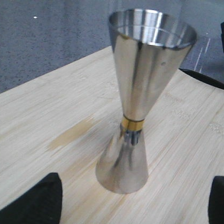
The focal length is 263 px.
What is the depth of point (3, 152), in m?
0.201
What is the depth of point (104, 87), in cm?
29.4
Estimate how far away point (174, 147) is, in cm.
23.6
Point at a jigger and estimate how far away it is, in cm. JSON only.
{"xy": [138, 102], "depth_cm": 14.9}
